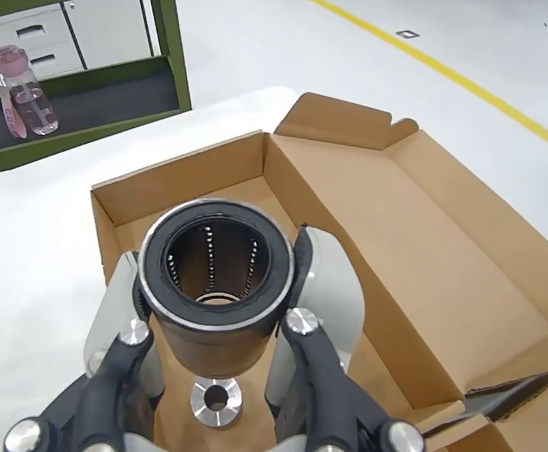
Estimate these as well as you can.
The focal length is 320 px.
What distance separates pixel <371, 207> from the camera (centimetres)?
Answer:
33.9 centimetres
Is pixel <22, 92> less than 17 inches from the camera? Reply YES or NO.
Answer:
NO
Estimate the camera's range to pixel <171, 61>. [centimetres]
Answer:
67.3 centimetres
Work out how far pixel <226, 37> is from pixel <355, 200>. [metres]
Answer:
2.149 metres
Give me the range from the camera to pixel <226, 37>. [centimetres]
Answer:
207.8 centimetres
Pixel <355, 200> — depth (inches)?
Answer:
13.3 inches
